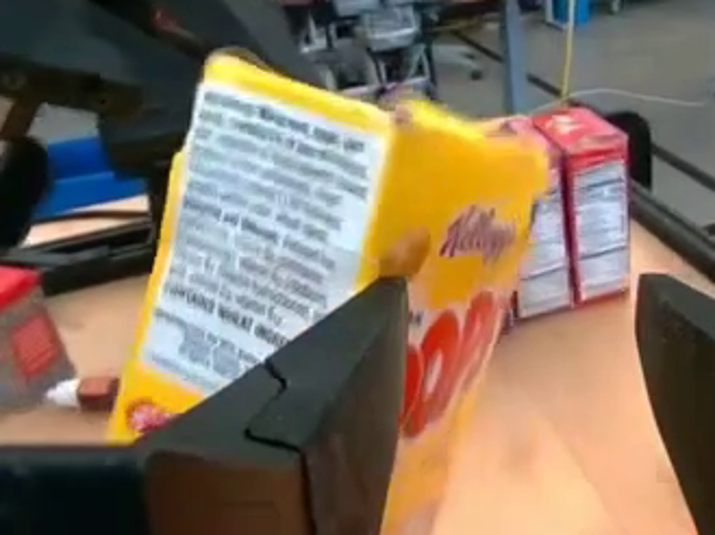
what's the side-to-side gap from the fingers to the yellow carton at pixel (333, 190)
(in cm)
Left by 2.9 cm
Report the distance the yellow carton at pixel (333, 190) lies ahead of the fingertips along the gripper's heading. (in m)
Around 0.006 m
